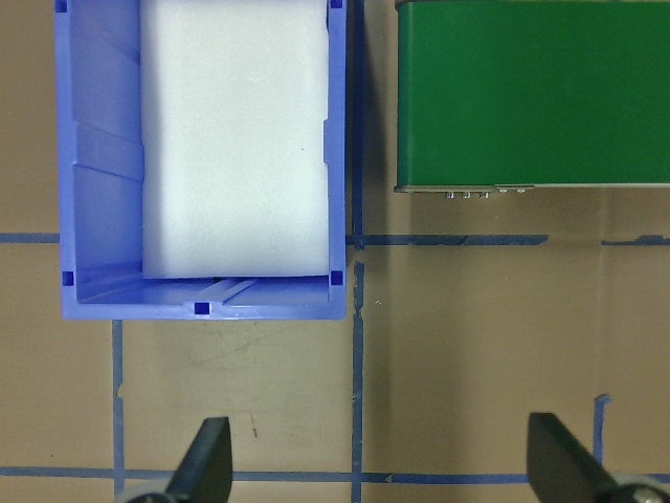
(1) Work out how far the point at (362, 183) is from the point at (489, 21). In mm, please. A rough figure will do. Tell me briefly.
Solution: Roughly 175 mm.
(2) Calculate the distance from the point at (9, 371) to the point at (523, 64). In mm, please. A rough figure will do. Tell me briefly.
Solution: ~566 mm
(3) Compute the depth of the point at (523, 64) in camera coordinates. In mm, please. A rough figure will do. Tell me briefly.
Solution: The depth is 393 mm.
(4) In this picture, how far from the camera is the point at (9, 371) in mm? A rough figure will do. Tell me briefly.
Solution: It's 491 mm away.
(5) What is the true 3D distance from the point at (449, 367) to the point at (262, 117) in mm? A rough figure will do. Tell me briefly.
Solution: Around 298 mm, point to point.
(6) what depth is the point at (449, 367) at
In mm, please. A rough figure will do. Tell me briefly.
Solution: The point at (449, 367) sits about 478 mm away.
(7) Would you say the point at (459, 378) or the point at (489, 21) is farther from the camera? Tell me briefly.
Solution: That would be the point at (459, 378).
